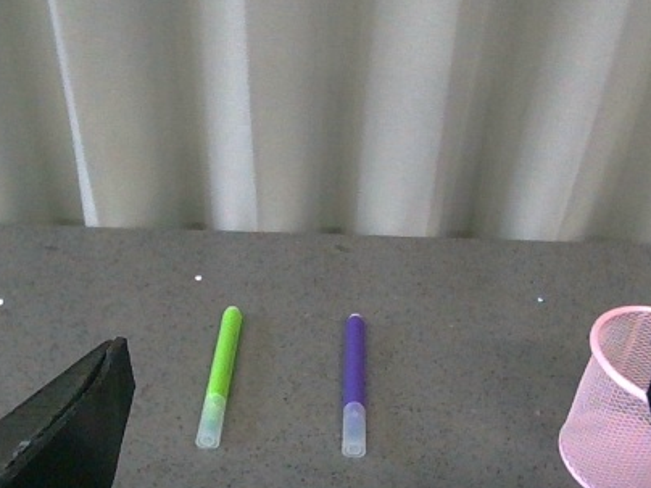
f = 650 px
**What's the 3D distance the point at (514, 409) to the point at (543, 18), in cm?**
34.2 cm

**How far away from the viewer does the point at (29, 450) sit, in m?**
0.073 m

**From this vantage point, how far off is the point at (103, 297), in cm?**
55.7 cm

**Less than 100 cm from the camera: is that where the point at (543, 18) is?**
yes

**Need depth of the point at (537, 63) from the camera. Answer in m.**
0.589 m

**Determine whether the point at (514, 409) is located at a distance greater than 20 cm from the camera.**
yes

